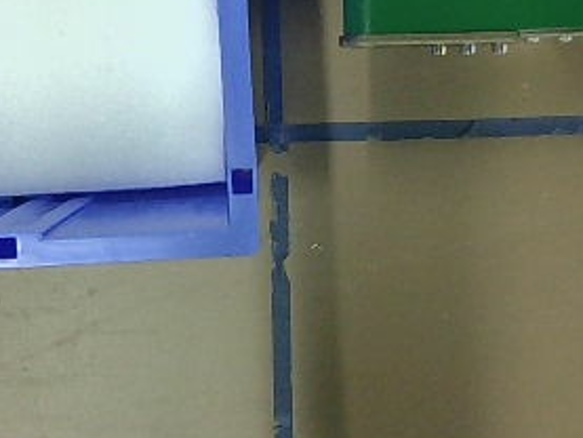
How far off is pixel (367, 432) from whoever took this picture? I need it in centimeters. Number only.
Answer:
54.4
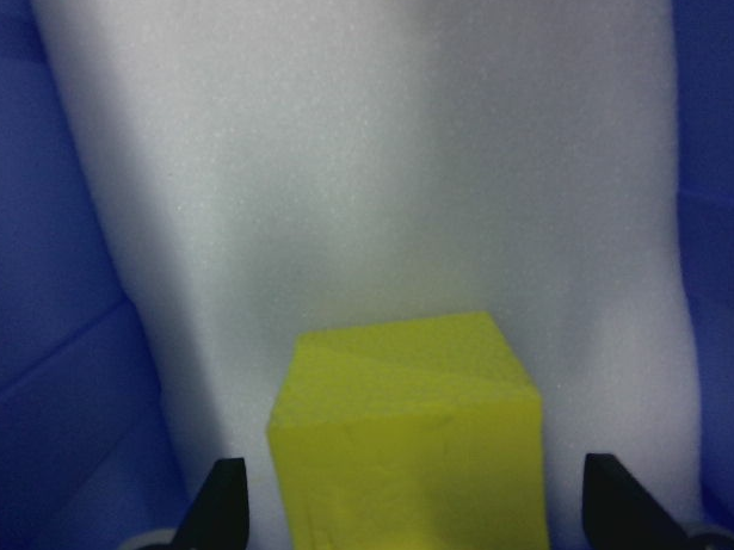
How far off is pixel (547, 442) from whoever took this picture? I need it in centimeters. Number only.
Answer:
18.3
